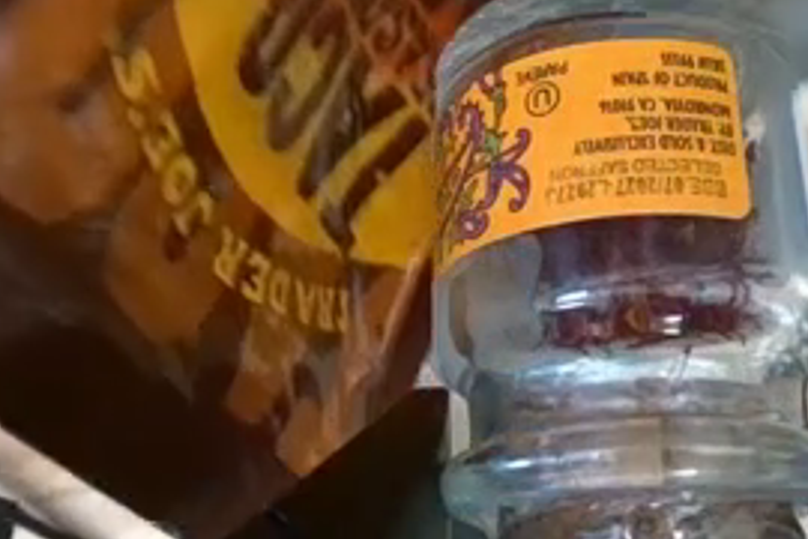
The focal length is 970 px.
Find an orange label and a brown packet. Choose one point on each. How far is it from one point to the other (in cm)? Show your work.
Orange label: pixel (591, 136), depth ≈ 9.1 cm
Brown packet: pixel (112, 217), depth ≈ 8.3 cm
Offset across the image ≈ 4.2 cm
Depth offset = 9.1 − 8.3 = 0.8 cm
Distance = √(offset across the image² + depth offset²) = √(4.2² + 0.8²) = 4.3 cm
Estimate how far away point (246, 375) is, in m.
0.101
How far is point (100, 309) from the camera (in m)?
0.083
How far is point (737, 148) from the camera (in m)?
0.093
